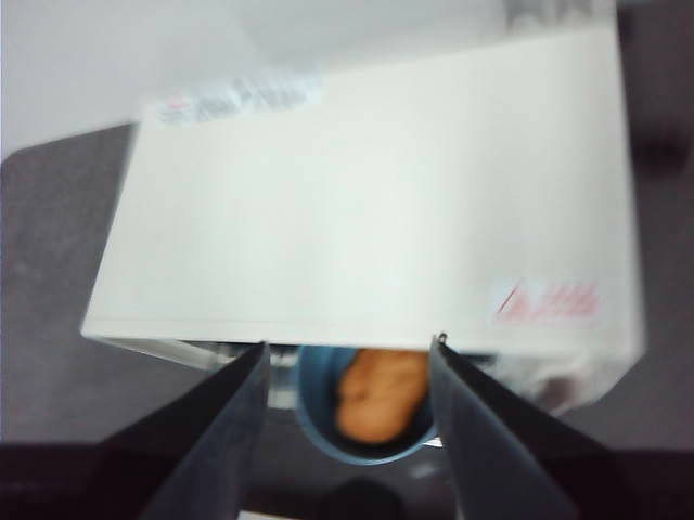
Q1. What is the depth value of the spot at pixel column 99, row 148? Tell me briefly.
A1. Roughly 73.4cm from the viewpoint.

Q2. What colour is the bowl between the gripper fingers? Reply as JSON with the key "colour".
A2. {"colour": "blue"}

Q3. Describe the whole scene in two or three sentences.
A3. A large white boxy object with labels on its flat face fills much of the view, above a dark grey surface. Below its edge, a bowl holding a rounded orange-brown item can be seen between two dark gripper fingers. Parts of the picture are blurry, especially around the edges.

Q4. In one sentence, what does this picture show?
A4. A gripper's two dark fingers reach toward a round bowl with an orange-brown lump in it, partly hidden under the edge of a large white boxy object.

